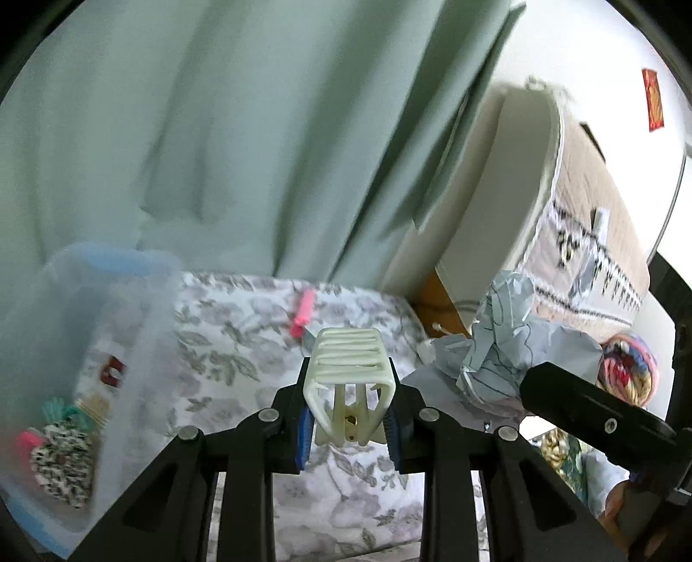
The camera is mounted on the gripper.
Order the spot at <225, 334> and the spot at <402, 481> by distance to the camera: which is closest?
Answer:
The spot at <402, 481> is in front.
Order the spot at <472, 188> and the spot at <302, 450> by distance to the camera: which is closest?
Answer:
The spot at <302, 450> is in front.
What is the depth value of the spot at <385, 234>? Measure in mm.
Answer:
That's 494mm.
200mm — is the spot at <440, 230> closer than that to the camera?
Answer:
No.
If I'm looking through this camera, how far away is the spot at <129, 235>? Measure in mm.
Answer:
Depth: 372mm.
